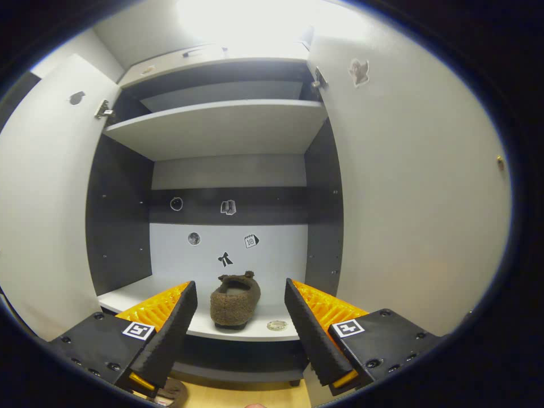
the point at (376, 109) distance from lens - 143 mm
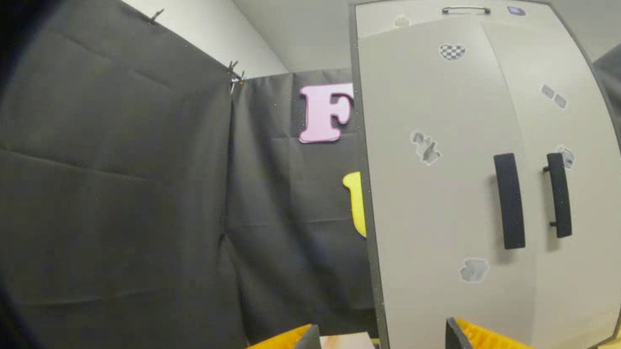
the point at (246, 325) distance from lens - 958 mm
